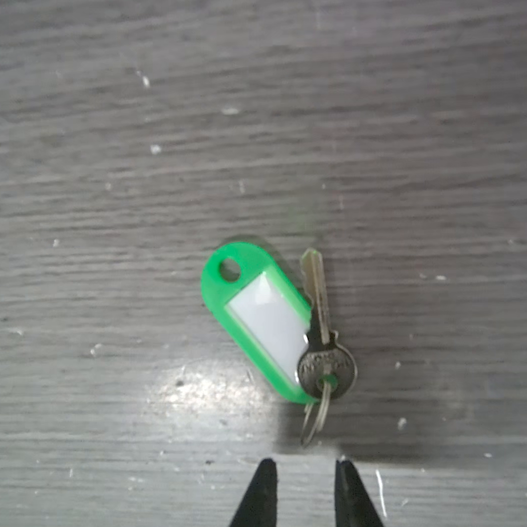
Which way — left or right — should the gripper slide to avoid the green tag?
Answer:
right
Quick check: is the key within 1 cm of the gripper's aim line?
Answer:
No.
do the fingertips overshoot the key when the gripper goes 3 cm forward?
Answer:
Yes.
